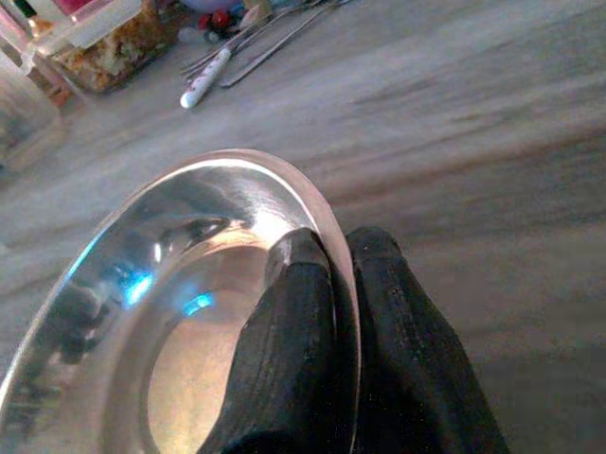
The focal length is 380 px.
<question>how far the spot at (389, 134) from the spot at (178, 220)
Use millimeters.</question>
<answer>approximately 101 millimeters</answer>
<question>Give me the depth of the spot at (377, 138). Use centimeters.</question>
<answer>approximately 17.3 centimeters</answer>
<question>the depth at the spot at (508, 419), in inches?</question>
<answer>approximately 3.5 inches</answer>
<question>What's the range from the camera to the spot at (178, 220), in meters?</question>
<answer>approximately 0.167 meters</answer>
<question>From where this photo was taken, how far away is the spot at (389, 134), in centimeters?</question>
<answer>approximately 17.1 centimeters</answer>
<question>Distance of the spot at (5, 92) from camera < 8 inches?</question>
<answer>no</answer>
